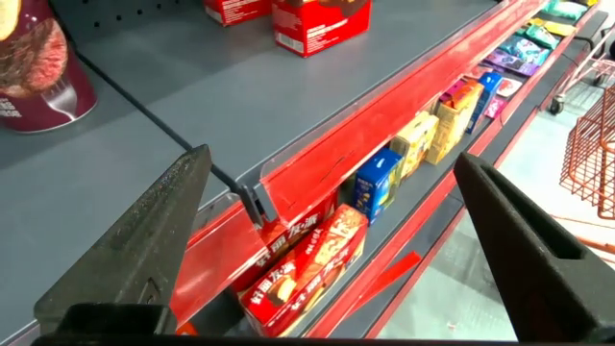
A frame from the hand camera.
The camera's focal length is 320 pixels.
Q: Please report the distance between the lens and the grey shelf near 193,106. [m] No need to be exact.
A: 0.24 m.
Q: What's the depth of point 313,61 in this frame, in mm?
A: 282 mm.
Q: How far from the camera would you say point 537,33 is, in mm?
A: 1146 mm.
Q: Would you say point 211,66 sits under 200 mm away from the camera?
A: No.
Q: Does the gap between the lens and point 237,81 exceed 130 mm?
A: Yes.
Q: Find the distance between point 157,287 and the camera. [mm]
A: 85 mm.
